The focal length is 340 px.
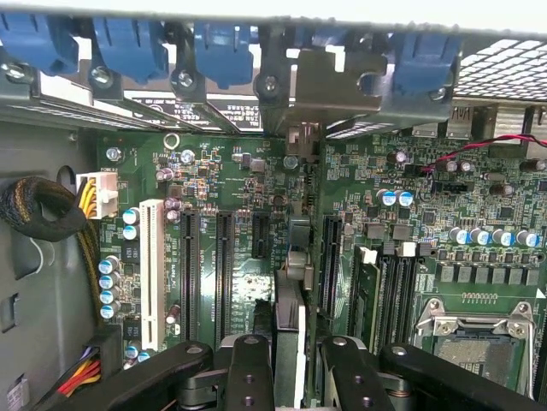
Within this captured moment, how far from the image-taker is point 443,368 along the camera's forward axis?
0.093 m

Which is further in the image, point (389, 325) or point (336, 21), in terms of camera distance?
point (389, 325)

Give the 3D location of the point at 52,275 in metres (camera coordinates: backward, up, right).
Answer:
(-0.168, -0.033, -0.111)

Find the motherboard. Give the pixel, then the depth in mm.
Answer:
[256, 188], 195 mm

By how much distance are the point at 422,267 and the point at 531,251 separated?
6.7 centimetres

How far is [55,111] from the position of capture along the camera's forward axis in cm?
10.9

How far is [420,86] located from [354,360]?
2.92 inches

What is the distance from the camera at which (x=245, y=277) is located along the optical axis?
7.93 inches

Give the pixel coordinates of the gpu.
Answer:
[291,290]

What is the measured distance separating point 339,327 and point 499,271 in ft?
0.331

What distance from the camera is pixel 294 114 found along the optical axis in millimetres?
96

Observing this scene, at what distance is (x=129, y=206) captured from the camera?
0.195m

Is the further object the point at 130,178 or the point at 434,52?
the point at 130,178

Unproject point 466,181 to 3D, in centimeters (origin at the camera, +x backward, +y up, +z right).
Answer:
(-19.5, 1.6, 11.3)

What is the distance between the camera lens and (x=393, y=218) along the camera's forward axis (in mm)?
198

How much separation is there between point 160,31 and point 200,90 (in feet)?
0.051

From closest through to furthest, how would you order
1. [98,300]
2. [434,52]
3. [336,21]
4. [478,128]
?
[336,21] → [434,52] → [478,128] → [98,300]

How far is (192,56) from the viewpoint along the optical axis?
7.9cm

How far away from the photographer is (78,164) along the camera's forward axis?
0.184 m
